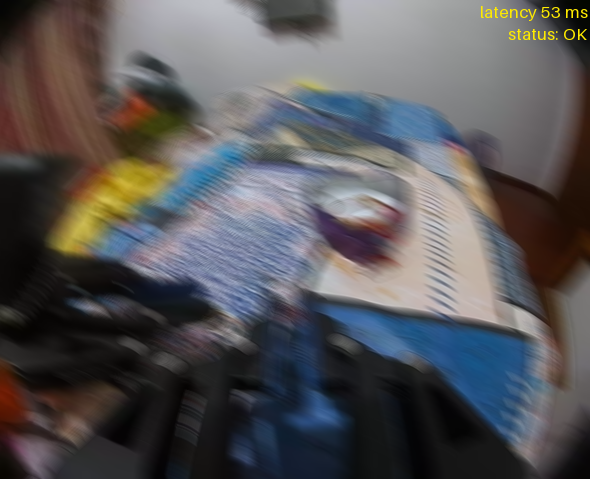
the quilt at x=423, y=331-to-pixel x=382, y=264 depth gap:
0.05 m
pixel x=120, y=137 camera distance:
1.26 m
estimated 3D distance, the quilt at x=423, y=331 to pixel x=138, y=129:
1.77 m
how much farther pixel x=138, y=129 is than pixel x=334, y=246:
1.00 m
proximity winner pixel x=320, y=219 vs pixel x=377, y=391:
pixel x=377, y=391
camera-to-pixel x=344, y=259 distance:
0.18 m
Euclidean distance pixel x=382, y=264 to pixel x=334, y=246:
0.04 m
